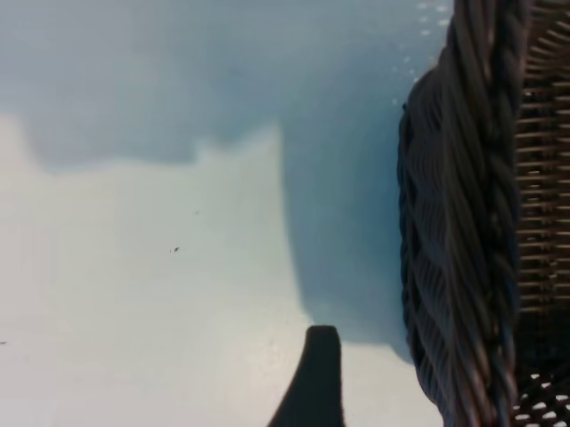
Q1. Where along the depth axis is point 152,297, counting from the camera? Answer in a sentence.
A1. It's 20.8 centimeters away.

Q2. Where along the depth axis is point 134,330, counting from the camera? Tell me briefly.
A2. Approximately 20.9 centimeters.

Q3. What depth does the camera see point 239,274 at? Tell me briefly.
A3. 21.4 centimeters, roughly.

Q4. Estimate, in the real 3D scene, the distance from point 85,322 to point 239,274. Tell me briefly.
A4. About 7.0 centimeters, straight-line.

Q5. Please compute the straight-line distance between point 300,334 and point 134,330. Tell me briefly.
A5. Somewhere around 7.8 centimeters.

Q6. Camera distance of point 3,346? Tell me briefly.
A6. Looks like 20.0 centimeters.

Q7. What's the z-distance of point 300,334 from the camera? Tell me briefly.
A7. About 22.7 centimeters from the camera.

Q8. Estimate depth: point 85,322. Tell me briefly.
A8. Approximately 20.4 centimeters.

